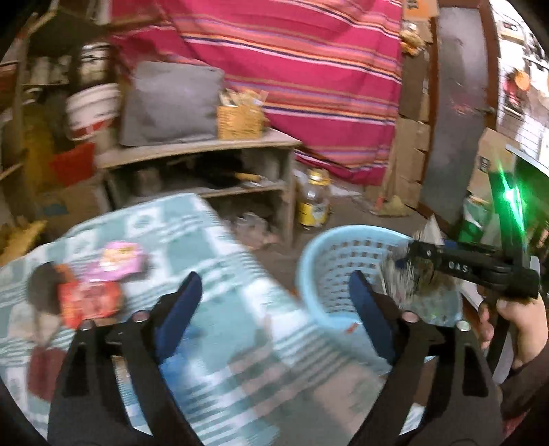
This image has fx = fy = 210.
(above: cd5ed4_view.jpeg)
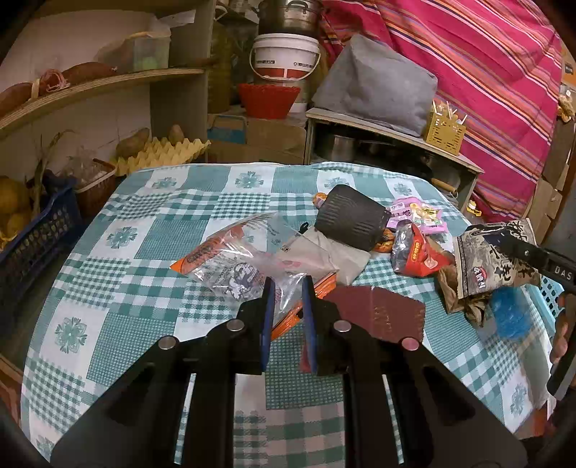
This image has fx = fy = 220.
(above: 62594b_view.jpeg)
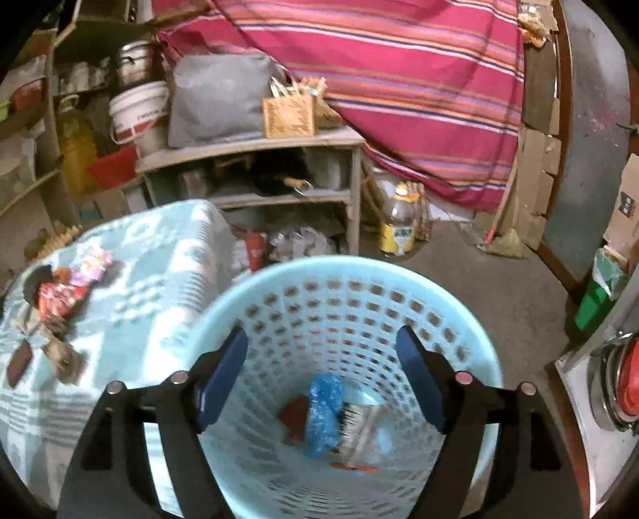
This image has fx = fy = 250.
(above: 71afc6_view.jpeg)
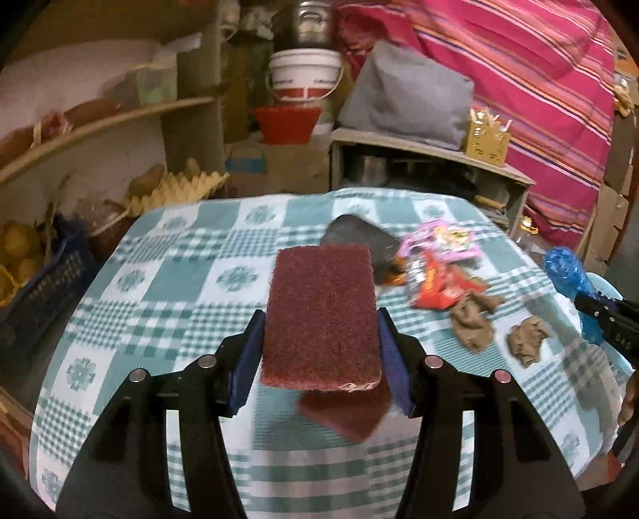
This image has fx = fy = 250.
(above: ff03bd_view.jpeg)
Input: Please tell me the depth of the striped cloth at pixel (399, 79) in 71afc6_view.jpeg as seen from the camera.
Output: 78.2 cm or so.
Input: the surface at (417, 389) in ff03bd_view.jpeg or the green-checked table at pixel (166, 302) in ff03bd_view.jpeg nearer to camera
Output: Should be the surface at (417, 389) in ff03bd_view.jpeg.
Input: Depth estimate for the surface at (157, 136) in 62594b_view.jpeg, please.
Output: Somewhere near 72.2 cm.
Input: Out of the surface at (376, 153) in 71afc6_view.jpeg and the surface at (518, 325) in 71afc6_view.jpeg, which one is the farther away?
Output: The surface at (376, 153) in 71afc6_view.jpeg is deeper.
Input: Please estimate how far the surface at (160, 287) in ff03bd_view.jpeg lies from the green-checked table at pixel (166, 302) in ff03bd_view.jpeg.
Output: roughly 3.2 cm
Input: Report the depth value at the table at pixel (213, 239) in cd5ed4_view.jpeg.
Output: About 33.7 cm.
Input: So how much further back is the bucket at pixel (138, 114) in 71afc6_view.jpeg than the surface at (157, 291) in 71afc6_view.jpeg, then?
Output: Close to 41.6 cm.
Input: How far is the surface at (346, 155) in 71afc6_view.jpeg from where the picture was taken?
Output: Its depth is about 71.7 cm.
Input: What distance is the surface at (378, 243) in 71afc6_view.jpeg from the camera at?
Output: About 109.1 cm.
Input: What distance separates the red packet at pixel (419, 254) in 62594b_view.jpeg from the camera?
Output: Around 22.4 cm.
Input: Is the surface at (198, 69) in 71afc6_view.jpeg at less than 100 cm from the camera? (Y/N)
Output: Y
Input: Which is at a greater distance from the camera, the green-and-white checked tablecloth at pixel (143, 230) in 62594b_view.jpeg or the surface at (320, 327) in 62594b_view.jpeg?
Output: The farther one is the green-and-white checked tablecloth at pixel (143, 230) in 62594b_view.jpeg.
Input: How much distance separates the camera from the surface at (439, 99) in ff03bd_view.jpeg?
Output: I'd estimate 65.0 cm.
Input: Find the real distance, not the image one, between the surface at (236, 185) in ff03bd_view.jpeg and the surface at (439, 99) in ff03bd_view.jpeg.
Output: Roughly 76.5 cm.
